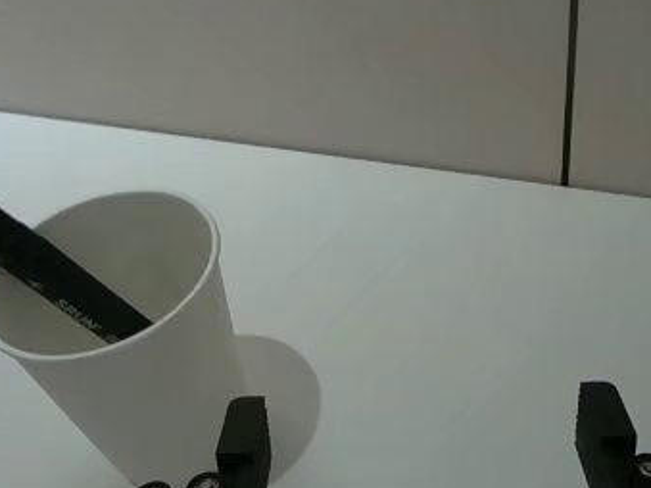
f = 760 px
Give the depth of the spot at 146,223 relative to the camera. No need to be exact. 321mm from the camera.
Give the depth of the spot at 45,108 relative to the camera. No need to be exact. 587mm from the camera.
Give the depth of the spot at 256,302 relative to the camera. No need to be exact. 431mm from the camera.
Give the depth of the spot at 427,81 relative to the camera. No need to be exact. 441mm from the camera.
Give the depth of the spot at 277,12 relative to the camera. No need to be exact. 449mm from the camera.
